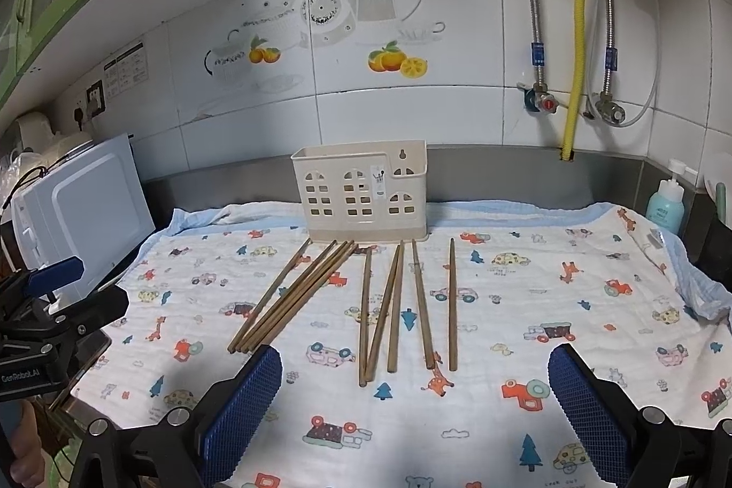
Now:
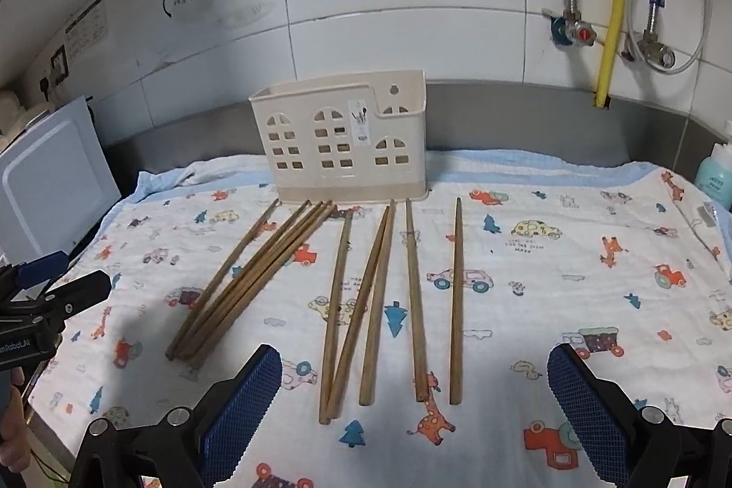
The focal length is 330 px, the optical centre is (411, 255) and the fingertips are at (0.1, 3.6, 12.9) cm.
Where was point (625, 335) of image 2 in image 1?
[576, 328]
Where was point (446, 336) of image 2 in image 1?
[445, 330]
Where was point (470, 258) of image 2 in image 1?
[460, 280]
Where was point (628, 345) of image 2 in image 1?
[579, 333]
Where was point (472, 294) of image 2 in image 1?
[463, 303]
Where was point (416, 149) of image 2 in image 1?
[420, 202]
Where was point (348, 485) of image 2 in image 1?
[381, 424]
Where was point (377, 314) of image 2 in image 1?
[396, 317]
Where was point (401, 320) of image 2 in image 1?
[413, 320]
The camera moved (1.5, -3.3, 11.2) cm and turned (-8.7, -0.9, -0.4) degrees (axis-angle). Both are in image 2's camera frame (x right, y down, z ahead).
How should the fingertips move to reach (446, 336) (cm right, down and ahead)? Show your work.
In image 1: (445, 330)
Lens distortion: small
Corrected for the turn = (445, 330) rotated by (8.7, 0.9, 0.4) degrees = (449, 279)
Parallax in y = 279 - 336 = -57 px
Pixels from centre = 279 - 255 = 24 px
Depth = (focal length * move down - pixels from centre * move ahead) / parallax = (330 * (-3.3) - 24 * 11.2) / (-57) = (-1089 - 268.8) / (-57) = -1357.8 / (-57) = 23.8 cm
Right of the camera ~ 2.6 cm
Down from the camera ~ 6.1 cm
Offset = (right, down, depth) - fingertips = (2.6, 6.1, 23.8) - (0.1, 3.6, 12.9) = (2.5, 2.5, 10.9) cm
Would closing now pinch that exact spot? no
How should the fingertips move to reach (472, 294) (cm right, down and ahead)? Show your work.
In image 1: (463, 303)
Lens distortion: small
Corrected for the turn = (463, 303) rotated by (8.7, 0.9, 0.4) degrees = (468, 253)
Parallax in y = 253 - 294 = -41 px
Pixels from centre = 253 - 255 = -2 px
Depth = (focal length * move down - pixels from centre * move ahead) / parallax = (330 * (-3.3) - (-2) * 11.2) / (-41) = (-1089 - (-22.4)) / (-41) = -1066.6 / (-41) = 26.0 cm
Right of the camera = (x - centre x) * depth / focal length = (472 - 411) * 26.0 / 330 = 4.8 cm
Down from the camera = (y - centre y) * depth / focal length = (294 - 255) * 26.0 / 330 = 3.1 cm
Offset = (right, down, depth) - fingertips = (4.8, 3.1, 26.0) - (0.1, 3.6, 12.9) = (4.7, -0.5, 13.1) cm
Would closing now pinch that exact spot? no
